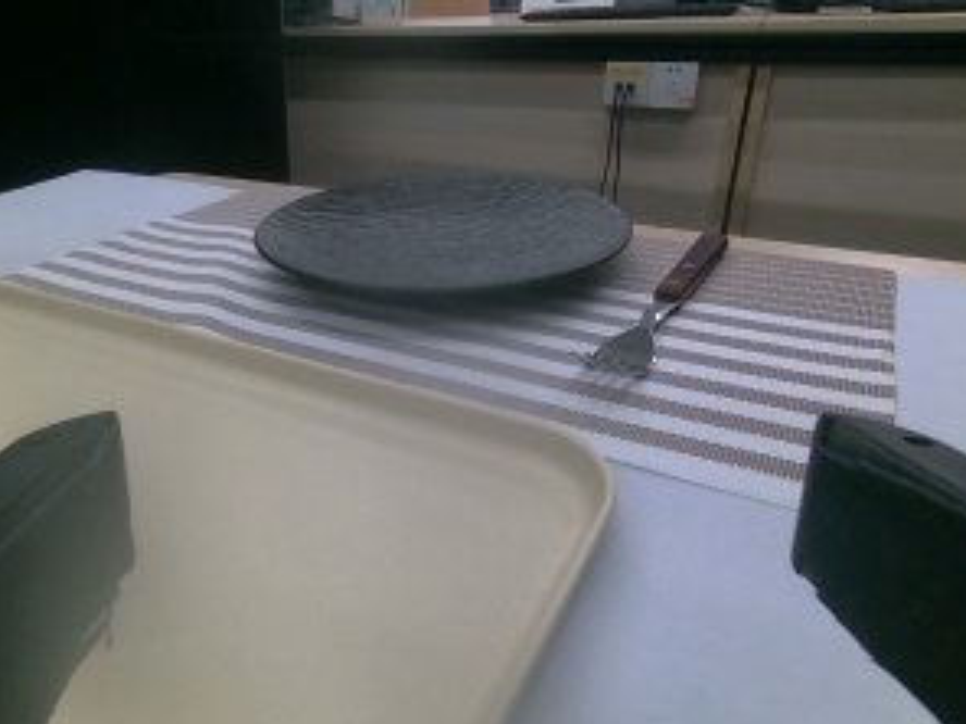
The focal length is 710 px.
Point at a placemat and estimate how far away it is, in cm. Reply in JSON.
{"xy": [775, 347], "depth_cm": 29.8}
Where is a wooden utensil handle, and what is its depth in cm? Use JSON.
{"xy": [700, 262], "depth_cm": 36.3}
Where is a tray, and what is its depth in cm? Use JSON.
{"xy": [370, 516], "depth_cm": 21.0}
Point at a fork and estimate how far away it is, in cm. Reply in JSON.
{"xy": [624, 353], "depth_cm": 29.2}
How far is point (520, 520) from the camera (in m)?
0.204
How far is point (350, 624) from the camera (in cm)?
17.4
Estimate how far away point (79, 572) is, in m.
0.076
